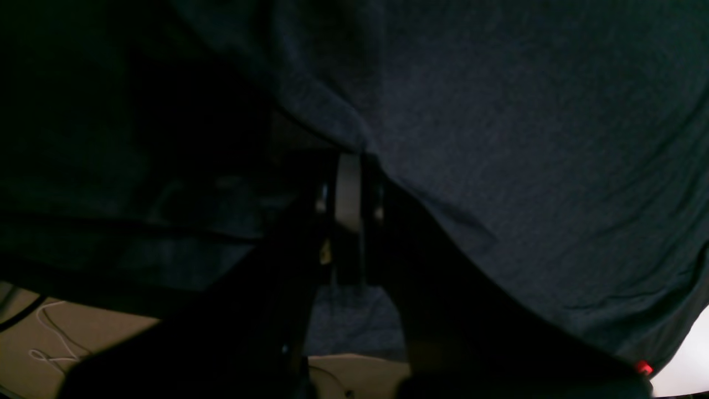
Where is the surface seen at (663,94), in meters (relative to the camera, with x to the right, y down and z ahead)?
(0.151, -0.052, 0.146)

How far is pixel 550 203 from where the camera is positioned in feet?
0.538

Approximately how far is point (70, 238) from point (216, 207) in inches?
2.08

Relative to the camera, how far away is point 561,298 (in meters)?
0.211

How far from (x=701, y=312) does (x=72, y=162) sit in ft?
1.652

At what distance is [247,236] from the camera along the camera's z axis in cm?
12.9

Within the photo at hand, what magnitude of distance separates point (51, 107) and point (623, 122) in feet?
0.764

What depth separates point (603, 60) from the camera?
129 mm

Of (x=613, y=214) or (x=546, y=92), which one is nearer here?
(x=546, y=92)

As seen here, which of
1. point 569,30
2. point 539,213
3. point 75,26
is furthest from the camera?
point 539,213

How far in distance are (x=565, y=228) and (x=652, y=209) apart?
0.210ft

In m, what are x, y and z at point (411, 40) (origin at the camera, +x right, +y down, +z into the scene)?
(0.020, -0.056, 0.107)

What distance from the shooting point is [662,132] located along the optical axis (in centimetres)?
15.8

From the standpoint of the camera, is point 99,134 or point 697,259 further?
point 697,259

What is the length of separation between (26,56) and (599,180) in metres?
0.241

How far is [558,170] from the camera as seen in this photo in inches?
6.07

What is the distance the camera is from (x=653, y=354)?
32.1cm

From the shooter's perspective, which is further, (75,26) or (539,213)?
(539,213)

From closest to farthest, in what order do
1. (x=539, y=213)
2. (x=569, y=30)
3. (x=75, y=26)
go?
(x=75, y=26) < (x=569, y=30) < (x=539, y=213)

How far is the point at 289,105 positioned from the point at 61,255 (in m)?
0.104

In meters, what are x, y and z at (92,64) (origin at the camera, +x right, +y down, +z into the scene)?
(-0.077, -0.040, 0.088)

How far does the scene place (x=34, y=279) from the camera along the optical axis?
0.378 feet

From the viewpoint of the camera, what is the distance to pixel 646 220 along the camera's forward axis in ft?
0.626
